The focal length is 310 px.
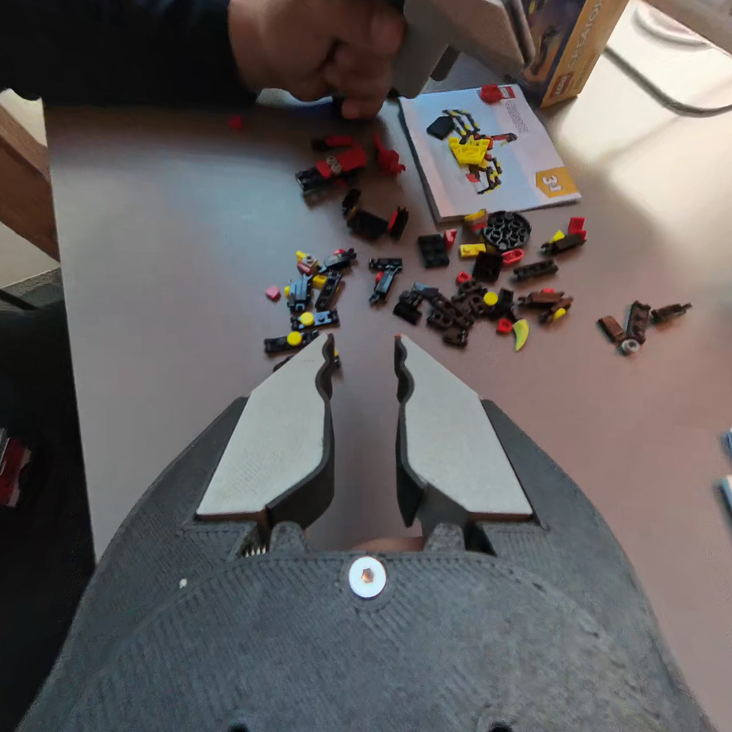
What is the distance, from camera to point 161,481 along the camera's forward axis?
0.226 ft

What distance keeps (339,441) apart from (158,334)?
131 millimetres

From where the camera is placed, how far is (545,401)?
0.553 ft

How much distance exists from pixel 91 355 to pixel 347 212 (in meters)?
0.187

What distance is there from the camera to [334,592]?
0.048 meters

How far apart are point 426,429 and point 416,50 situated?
0.690 ft

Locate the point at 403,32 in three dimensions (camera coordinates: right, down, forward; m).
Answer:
(0.020, -0.179, 0.165)

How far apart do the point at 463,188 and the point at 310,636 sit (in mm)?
257

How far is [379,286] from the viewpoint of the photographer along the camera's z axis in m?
0.189

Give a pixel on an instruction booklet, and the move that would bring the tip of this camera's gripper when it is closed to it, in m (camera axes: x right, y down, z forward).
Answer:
[527,130], offset (0.128, -0.171, 0.090)

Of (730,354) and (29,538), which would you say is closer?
(730,354)

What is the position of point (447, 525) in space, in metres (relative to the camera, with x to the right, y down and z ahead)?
(0.016, 0.031, 0.060)

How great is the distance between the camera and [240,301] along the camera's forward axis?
197 millimetres

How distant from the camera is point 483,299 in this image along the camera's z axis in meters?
0.187

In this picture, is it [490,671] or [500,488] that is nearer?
[490,671]

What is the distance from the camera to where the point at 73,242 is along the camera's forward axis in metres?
0.217

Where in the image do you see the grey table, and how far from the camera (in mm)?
[178,237], 217 mm

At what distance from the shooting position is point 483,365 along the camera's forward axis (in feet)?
0.582
